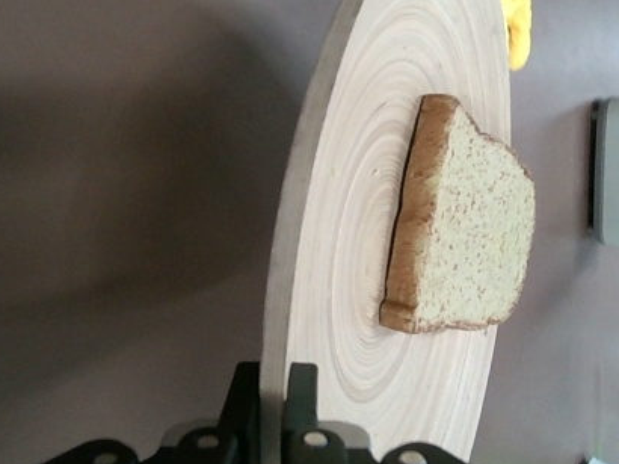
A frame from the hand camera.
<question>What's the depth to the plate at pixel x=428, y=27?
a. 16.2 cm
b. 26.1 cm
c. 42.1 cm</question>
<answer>b</answer>
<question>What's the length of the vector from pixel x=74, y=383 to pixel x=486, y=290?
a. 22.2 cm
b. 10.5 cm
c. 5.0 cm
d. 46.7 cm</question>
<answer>a</answer>
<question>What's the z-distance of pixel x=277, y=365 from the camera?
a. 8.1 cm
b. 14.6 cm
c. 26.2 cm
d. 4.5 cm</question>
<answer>b</answer>
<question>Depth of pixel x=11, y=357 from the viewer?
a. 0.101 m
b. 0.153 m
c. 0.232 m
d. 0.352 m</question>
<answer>c</answer>
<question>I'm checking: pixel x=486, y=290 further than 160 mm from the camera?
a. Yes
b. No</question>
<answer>a</answer>
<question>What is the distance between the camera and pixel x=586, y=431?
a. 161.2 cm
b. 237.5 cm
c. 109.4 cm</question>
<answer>c</answer>
